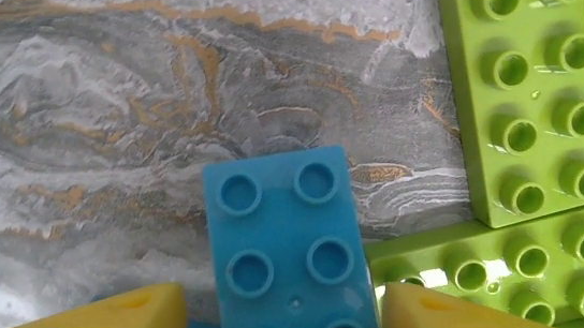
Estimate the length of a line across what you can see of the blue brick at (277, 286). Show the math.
Actual size ≈ 3.1 cm
Edges: (218, 295), (368, 273)
Size in the image = √((368 − 218)² + (295 − 273)²) = 152 px
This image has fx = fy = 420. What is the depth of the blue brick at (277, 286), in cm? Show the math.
Depth = focal length × actual size / size in the image = 420 × 3.1 / 152 = 8.6 cm
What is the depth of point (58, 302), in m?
0.114
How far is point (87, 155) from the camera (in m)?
0.107
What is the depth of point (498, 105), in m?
0.103
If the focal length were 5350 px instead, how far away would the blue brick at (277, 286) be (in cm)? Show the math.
Depth = focal length × actual size / size in the image = 5350 × 3.1 / 152 = 109.1 cm
